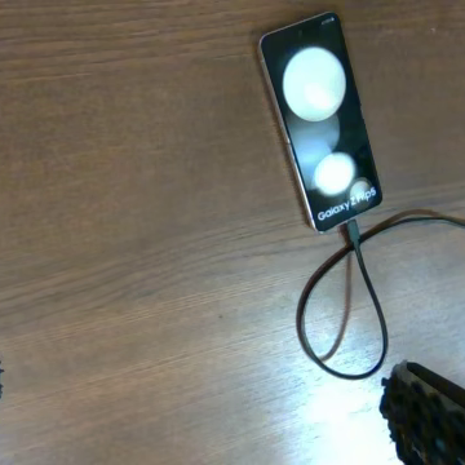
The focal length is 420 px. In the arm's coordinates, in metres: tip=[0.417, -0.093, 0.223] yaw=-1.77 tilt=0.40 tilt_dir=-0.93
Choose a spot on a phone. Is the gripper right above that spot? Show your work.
Phone: at (305, 58)
Spot straight below the gripper: (114, 230)
Error right in the image ≈ 0.146 m
Error up in the image ≈ 0.131 m
Image right, in the arm's axes = (cos(yaw), sin(yaw)) = (cos(-1.77), sin(-1.77)) = (-0.198, -0.980)
Image up, in the arm's axes = (-sin(yaw), cos(yaw)) = (0.980, -0.198)
Move = error right × image right + error up × image up = 0.146 × (-0.198, -0.980) + 0.131 × (0.980, -0.198) = (0.099, -0.169) m
Goal = tip + move = (0.417, -0.093) + (0.099, -0.169) = (0.516, -0.262) m
Length of the move = √(0.099² + (-0.169)²) = 0.196 m
Lined up (within 0.02 m)? 0.196 ≥ 0.02, so no
